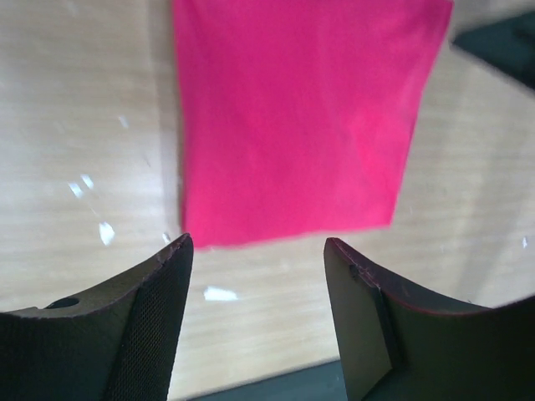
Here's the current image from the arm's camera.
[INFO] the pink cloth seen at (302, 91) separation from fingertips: 153 mm
